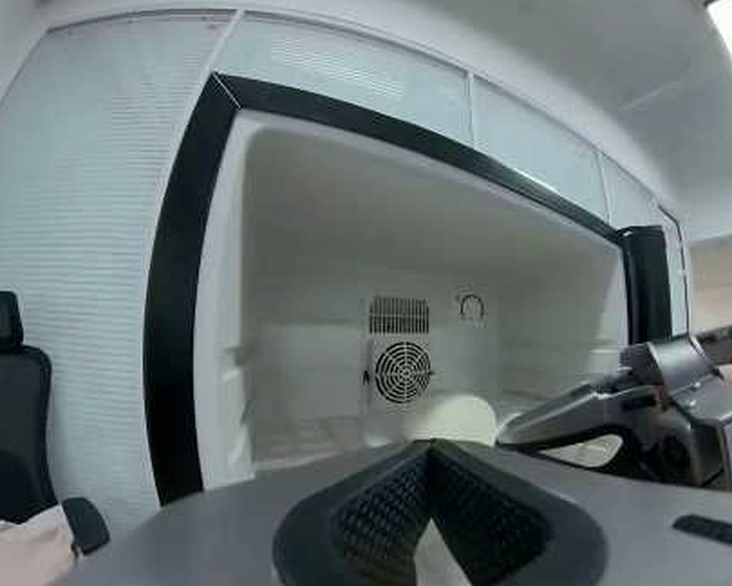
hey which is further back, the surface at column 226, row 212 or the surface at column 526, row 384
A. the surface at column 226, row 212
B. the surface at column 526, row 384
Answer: B. the surface at column 526, row 384
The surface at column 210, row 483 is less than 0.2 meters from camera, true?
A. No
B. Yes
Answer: B. Yes
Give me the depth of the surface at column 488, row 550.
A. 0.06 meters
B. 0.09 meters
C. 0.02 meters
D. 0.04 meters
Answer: A. 0.06 meters
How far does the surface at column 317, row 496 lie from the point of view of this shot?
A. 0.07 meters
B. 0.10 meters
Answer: A. 0.07 meters
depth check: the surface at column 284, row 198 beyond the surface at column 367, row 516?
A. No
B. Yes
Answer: B. Yes
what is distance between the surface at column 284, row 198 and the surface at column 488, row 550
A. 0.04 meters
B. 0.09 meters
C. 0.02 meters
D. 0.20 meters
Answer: D. 0.20 meters
